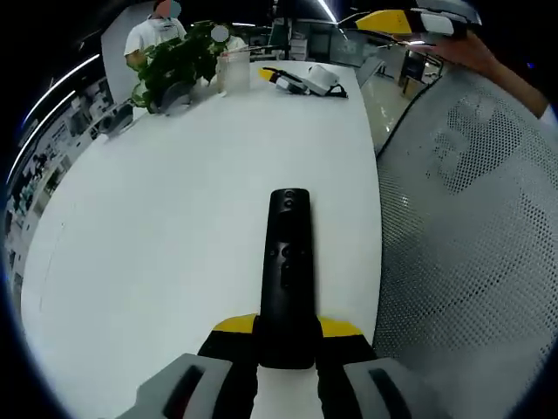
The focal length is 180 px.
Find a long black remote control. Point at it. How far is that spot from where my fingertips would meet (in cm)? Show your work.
Where the fingertips would meet: at (285, 294), depth ~ 12.4 cm
Long black remote control: at (288, 326), depth ~ 10.0 cm
Forward = object depth - fingertip depth = 10.0 - 12.4 = -2.4 cm
Right of the fingertips ~ 0.2 cm
Down from the fingertips ~ 1.3 cm
Total distance = sqrt(forward**2 + right**2 + down**2) = sqrt((-2.4)**2 + 0.2**2 + 1.3**2) = 2.7 cm
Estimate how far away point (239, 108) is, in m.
0.33
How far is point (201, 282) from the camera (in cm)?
13.7
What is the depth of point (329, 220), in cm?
17.1
